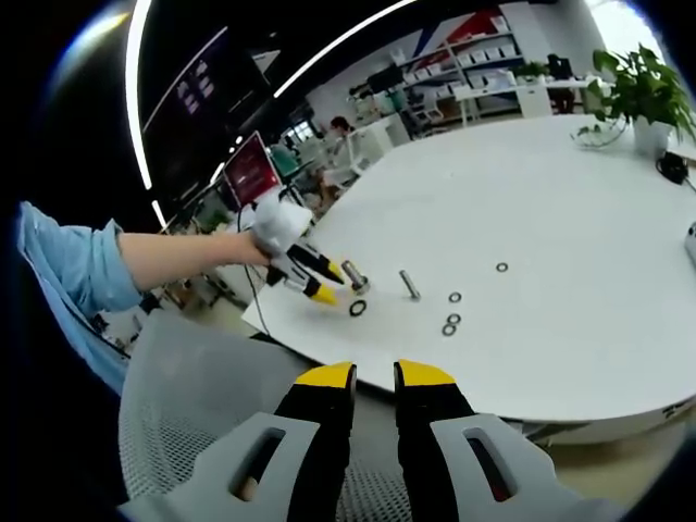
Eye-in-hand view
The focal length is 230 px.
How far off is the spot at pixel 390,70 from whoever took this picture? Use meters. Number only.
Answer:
2.965
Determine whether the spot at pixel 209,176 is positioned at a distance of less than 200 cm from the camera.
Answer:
no
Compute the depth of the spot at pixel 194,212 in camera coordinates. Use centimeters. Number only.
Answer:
421.6
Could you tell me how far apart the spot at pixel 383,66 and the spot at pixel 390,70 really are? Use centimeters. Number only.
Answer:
169.5
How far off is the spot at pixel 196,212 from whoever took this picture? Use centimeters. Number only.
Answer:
414.6
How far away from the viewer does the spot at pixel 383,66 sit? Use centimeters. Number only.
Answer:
403.0
